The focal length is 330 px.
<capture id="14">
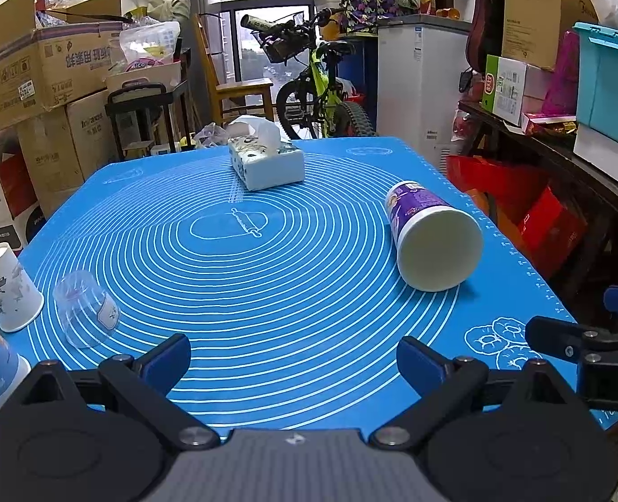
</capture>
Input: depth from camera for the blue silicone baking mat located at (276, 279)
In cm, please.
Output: 31.4 cm
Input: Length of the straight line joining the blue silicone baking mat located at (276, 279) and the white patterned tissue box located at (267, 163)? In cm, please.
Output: 21.1 cm
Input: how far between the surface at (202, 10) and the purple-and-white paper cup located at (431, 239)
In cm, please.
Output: 241.0 cm
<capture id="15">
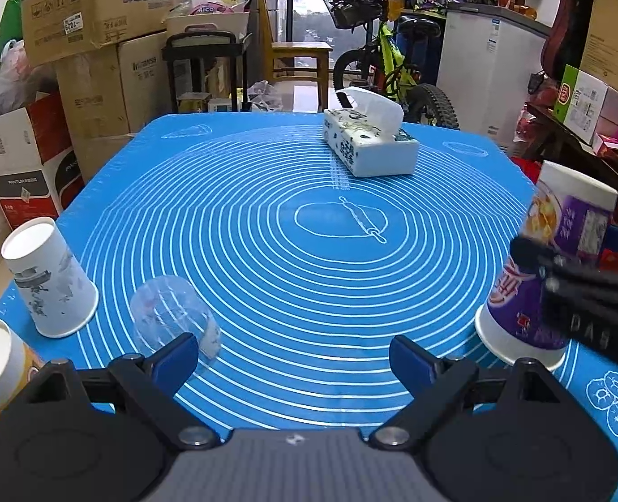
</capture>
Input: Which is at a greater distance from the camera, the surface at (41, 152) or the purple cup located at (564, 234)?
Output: the surface at (41, 152)
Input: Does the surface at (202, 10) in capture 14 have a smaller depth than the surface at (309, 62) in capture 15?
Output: yes
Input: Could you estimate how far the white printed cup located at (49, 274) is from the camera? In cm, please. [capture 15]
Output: 18.3 cm
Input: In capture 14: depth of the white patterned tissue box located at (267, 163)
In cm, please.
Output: 45.9 cm
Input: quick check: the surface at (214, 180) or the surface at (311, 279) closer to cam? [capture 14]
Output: the surface at (311, 279)
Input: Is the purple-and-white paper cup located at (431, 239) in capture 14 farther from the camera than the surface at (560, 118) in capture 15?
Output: no
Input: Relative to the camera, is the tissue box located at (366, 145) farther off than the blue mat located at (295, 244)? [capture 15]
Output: yes
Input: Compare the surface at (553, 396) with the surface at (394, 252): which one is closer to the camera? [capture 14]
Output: the surface at (553, 396)
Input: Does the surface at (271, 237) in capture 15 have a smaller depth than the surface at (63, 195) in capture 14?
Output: yes
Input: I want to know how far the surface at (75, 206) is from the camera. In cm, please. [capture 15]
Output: 34.6 cm
